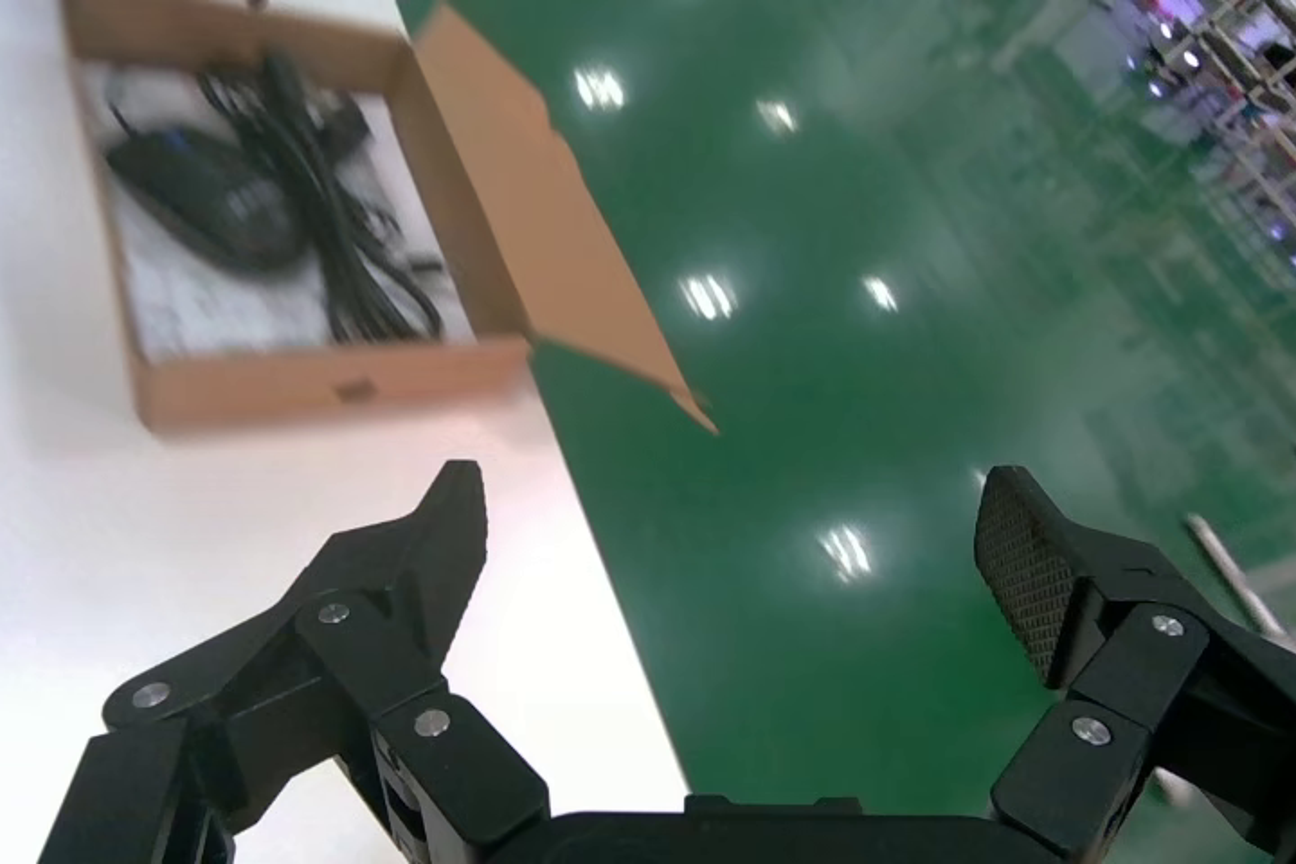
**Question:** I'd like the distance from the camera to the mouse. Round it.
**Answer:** 15 inches

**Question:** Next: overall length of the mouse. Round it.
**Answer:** 4 inches

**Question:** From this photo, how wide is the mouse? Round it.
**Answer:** 2 inches

